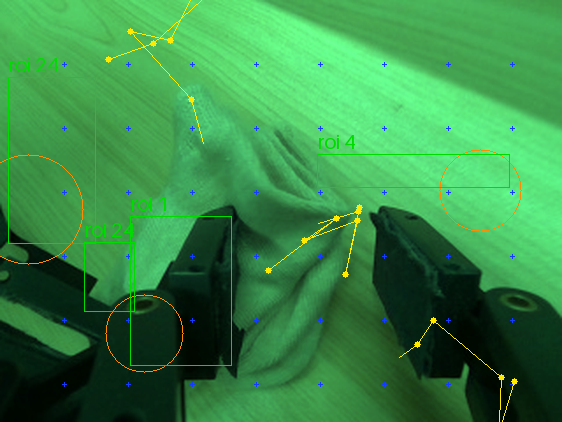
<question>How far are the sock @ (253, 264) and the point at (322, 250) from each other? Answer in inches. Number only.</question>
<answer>0.7</answer>
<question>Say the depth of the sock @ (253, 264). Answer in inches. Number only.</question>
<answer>3.7</answer>
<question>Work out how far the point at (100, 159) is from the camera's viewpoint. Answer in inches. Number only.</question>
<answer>6.3</answer>
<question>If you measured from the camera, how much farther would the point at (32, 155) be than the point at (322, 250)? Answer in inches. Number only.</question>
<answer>3.1</answer>
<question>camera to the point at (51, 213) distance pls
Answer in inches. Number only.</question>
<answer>6.2</answer>
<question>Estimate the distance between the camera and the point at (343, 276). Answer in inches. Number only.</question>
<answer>4.3</answer>
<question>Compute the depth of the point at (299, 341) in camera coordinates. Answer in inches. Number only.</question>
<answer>3.7</answer>
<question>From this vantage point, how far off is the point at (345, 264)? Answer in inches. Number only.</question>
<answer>4.3</answer>
